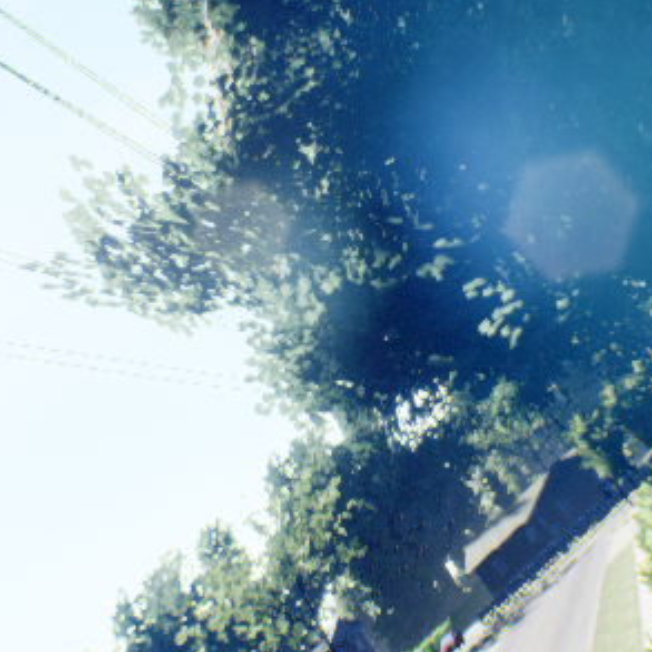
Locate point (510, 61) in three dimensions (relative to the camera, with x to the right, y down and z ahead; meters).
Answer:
(2.57, -3.70, 9.23)

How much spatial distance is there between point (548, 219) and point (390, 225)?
130 inches

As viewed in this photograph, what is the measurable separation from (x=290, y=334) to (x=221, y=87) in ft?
27.0

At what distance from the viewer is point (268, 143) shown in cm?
1309

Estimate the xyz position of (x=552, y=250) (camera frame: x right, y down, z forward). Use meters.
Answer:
(4.37, -1.52, 13.19)

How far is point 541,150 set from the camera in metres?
10.6

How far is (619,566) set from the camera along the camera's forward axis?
1267 inches

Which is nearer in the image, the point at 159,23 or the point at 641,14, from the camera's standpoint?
the point at 641,14

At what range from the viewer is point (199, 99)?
560 inches

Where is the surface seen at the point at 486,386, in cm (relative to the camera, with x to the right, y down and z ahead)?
(327, 108, 1437)

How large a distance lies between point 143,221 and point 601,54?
820 cm

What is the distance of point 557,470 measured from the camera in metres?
76.1

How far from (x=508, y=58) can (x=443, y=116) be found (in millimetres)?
2281

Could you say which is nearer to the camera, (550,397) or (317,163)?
(317,163)

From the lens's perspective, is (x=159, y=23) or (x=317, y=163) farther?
(x=159, y=23)

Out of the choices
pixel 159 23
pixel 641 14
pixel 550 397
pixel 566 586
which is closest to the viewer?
pixel 641 14

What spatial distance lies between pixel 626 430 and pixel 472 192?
4118cm

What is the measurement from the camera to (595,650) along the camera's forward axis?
2194 centimetres

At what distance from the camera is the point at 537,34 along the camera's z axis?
919 cm

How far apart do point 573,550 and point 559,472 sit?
1540 cm

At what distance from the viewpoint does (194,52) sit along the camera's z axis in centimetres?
1431

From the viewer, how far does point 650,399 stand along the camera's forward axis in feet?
157

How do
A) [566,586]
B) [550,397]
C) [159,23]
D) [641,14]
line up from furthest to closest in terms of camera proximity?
[566,586] > [550,397] > [159,23] > [641,14]
